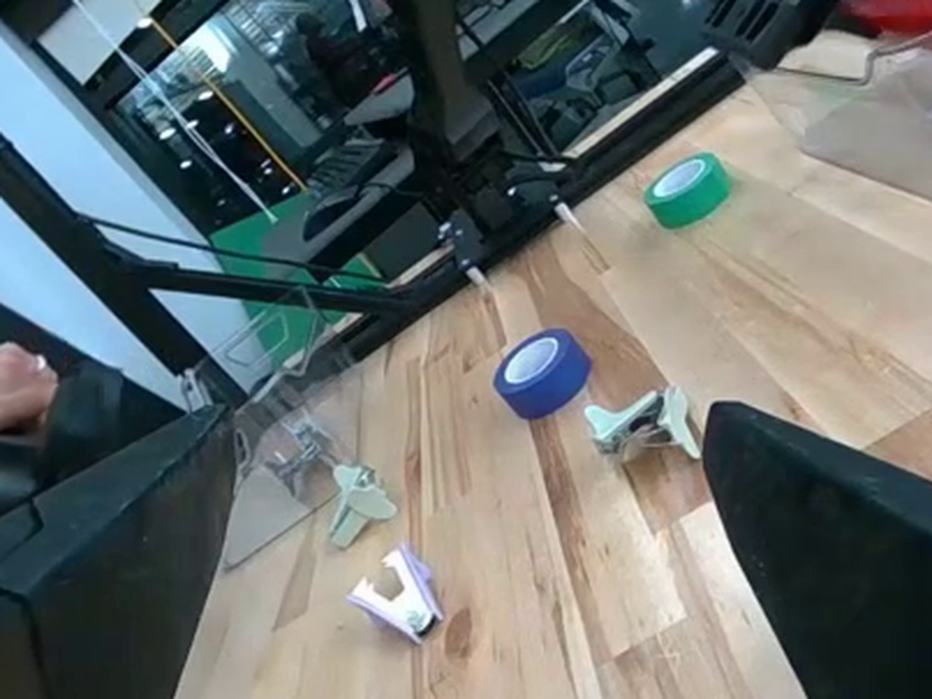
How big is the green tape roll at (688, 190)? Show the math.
Physical size ≈ 5.7 cm
Opposite edges: (655, 213), (722, 169)
Apparent size = √((722 - 655)² + (213 - 169)²) = 80 px
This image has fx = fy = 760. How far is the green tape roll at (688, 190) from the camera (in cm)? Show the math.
Depth = focal length · physical size / apparent size = 760 · 5.7 / 80 = 54.1 cm
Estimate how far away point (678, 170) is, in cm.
58.1
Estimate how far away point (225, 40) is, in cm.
350.4
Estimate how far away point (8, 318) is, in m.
3.19
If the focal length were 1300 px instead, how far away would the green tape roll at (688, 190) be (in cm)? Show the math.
Depth = focal length · physical size / apparent size = 1300 · 5.7 / 80 = 92.6 cm
